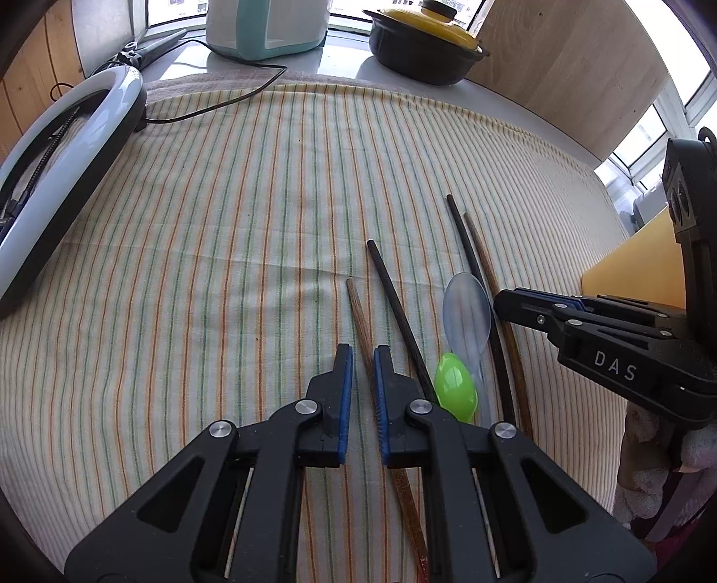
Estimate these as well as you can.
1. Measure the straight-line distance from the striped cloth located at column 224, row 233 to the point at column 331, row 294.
approximately 6.7 centimetres
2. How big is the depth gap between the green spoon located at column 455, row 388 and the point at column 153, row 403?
approximately 3.7 centimetres
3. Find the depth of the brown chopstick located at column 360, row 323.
approximately 13.4 centimetres
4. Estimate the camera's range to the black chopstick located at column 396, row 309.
approximately 14.0 centimetres
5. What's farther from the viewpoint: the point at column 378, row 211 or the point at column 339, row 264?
the point at column 378, row 211
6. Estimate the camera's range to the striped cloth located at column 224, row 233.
approximately 13.4 centimetres
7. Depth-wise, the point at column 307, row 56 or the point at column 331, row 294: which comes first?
the point at column 331, row 294
